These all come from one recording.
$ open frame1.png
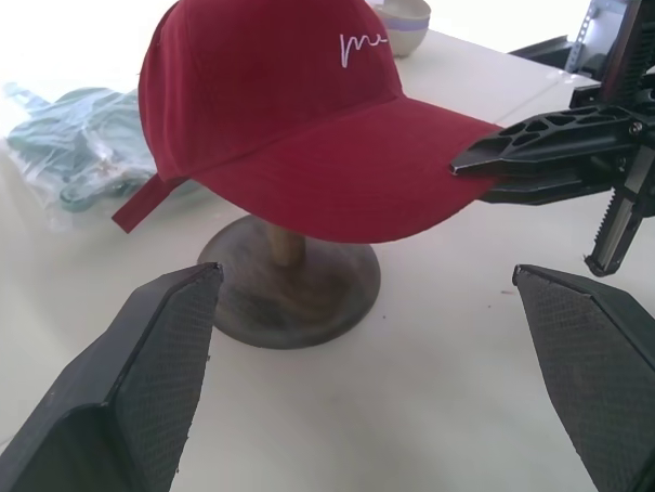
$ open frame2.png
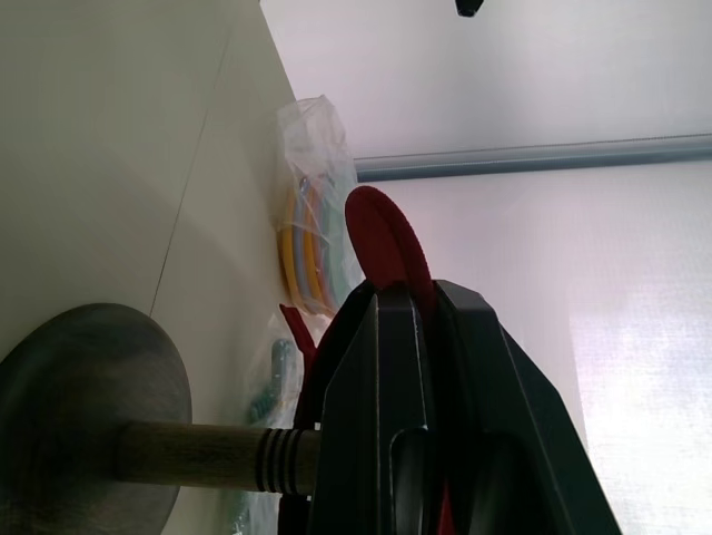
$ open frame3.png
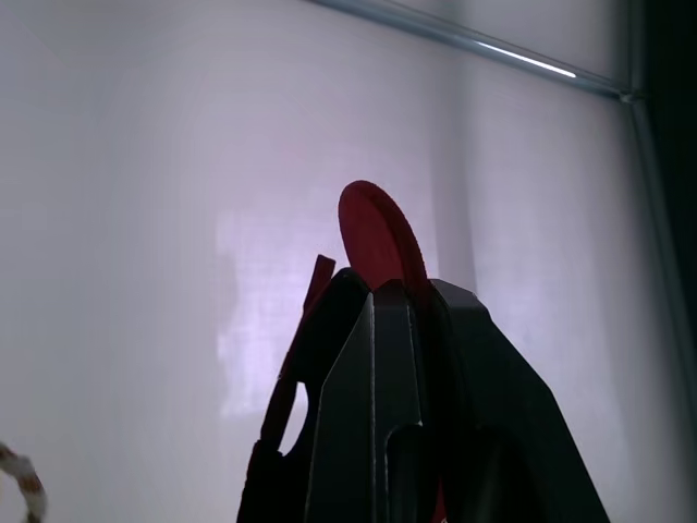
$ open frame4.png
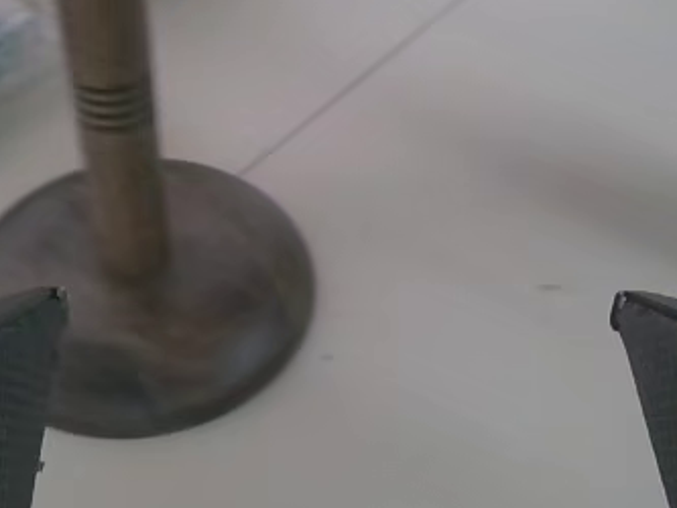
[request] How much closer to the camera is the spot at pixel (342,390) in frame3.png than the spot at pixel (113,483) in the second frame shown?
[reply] 84 mm
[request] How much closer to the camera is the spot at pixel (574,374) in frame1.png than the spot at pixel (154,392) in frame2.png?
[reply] 107 mm
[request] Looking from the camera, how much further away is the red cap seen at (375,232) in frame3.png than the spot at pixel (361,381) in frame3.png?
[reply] around 41 mm
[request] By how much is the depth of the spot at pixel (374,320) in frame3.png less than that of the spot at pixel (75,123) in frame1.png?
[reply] 321 mm
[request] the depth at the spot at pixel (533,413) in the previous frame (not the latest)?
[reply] around 60 mm
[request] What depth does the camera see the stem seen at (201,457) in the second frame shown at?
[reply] around 140 mm
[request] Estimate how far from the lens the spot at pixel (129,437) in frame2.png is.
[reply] around 152 mm
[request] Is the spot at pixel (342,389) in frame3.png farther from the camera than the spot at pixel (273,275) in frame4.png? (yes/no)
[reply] no
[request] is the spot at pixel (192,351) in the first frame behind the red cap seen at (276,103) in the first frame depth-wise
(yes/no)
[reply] no
